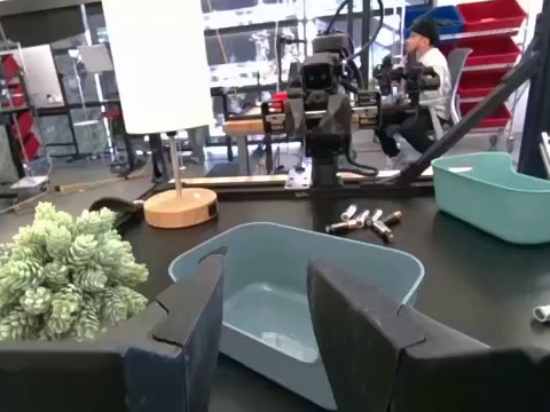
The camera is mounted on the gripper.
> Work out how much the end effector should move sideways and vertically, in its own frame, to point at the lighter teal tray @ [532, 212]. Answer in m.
right: 0.320 and down: 0.086
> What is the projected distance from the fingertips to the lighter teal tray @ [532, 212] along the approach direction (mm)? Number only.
287
